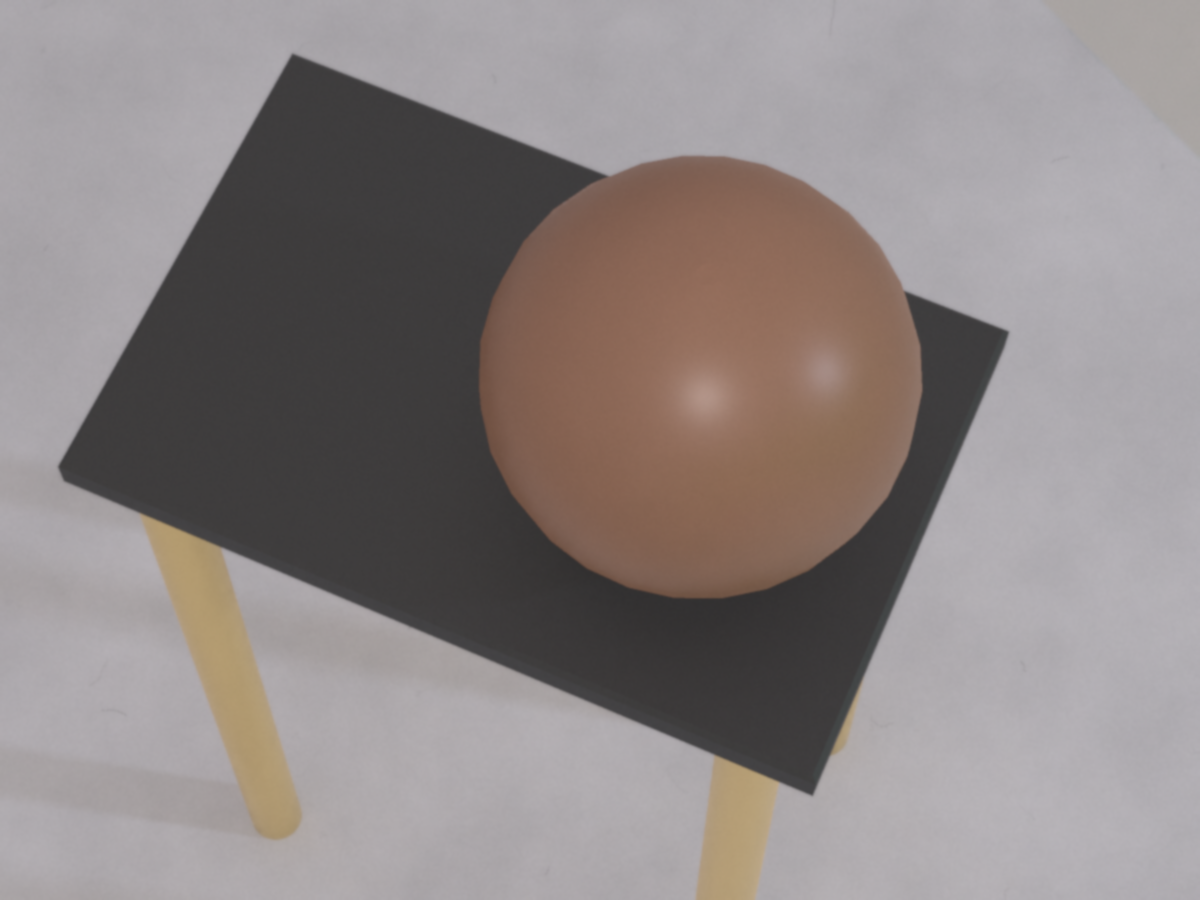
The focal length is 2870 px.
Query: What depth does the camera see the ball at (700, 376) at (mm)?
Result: 400 mm
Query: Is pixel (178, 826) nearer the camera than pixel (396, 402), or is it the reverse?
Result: Pixel (396, 402)
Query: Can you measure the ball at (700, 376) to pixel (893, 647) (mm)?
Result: 278 mm
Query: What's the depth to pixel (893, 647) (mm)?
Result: 667 mm
